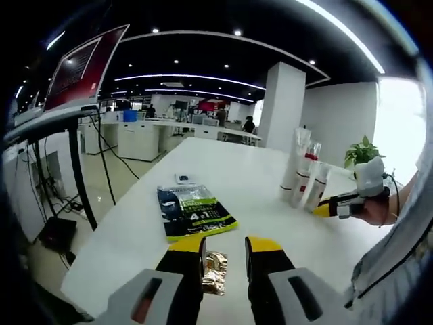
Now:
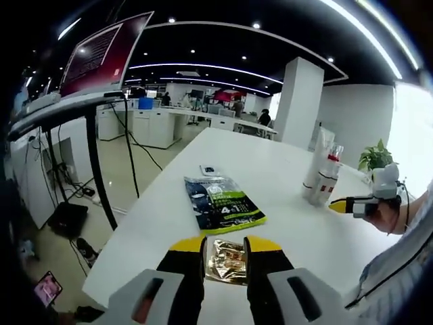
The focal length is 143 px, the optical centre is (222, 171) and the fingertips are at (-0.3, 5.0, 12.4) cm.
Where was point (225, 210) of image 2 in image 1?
[194, 217]
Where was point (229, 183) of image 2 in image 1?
[201, 190]
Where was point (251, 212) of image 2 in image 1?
[221, 218]
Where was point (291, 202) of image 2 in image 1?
[268, 205]
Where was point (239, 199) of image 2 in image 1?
[211, 205]
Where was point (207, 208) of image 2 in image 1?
[176, 216]
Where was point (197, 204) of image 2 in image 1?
[167, 211]
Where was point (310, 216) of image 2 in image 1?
[289, 218]
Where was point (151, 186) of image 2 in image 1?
[125, 196]
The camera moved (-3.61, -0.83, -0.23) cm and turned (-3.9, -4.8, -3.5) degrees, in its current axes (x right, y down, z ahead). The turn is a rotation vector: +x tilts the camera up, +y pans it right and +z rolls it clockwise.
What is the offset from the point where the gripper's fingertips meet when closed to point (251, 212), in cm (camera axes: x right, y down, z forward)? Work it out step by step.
Match in image 1: (221, 218)
Lens distortion: small
Without the rotation = (221, 218) rotated by (3.9, 4.8, 3.5) degrees = (230, 208)
Shift in x = 230 − 251 = -21 px
Pixels from centre = 230 − 222 = 8 px
Depth = (focal length × move right − pixels from centre × move ahead) ÷ shift = (143 × (-3.61) − 8 × (-0.23)) ÷ (-21) = (-516.23 − (-1.84)) ÷ (-21) = -514.39 ÷ (-21) = 24.5 cm
Right of the camera ≈ 5.1 cm
Down from the camera ≈ 7.5 cm
Offset = (right, down, depth) − fingertips = (5.1, 7.5, 24.5) − (-0.3, 5.0, 12.4) = (5.4, 2.5, 12.1) cm
Between the fingers? no
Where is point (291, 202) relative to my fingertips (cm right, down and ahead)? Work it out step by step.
Match in image 1: (268, 205)
Lens distortion: too large to triangulate
Estimated depth ≈ 30.2 cm
Right of the camera ≈ 16.2 cm
Down from the camera ≈ 7.3 cm
Offset = (right, down, depth) − fingertips = (16.2, 7.3, 30.2) − (-0.3, 5.0, 12.4) = (16.5, 2.3, 17.8) cm
Between the fingers? no
